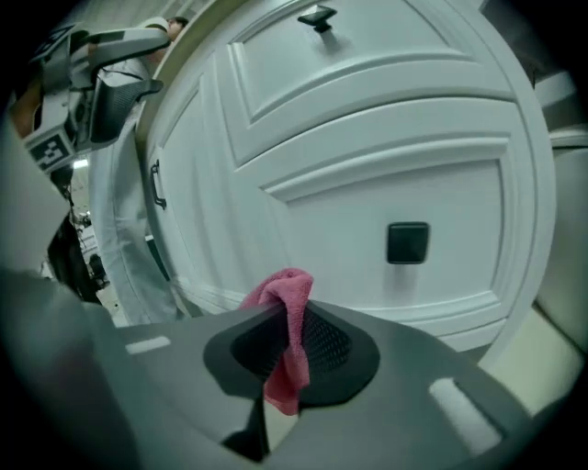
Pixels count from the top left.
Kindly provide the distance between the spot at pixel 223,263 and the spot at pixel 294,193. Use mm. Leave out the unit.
175
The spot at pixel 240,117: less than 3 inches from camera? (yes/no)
No
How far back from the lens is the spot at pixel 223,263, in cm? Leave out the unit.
21.5
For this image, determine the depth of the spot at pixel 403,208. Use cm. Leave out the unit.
8.8
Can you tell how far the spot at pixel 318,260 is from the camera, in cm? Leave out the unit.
13.4
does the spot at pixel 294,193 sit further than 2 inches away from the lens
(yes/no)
Yes
